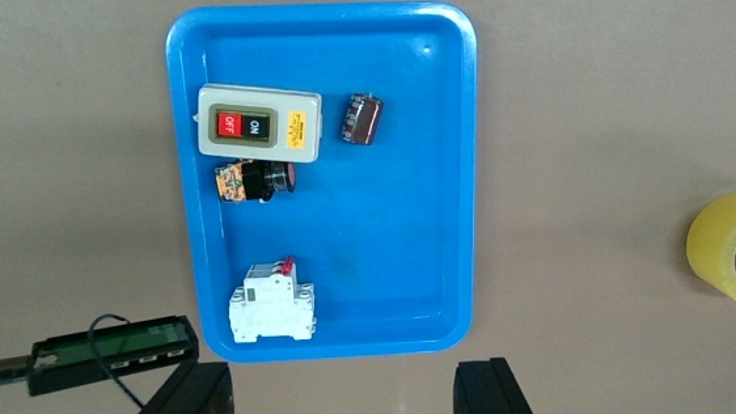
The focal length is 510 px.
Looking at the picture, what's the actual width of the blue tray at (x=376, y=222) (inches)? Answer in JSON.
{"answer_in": 10.3}

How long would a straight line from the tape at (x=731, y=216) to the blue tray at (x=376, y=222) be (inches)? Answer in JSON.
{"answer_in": 13.6}

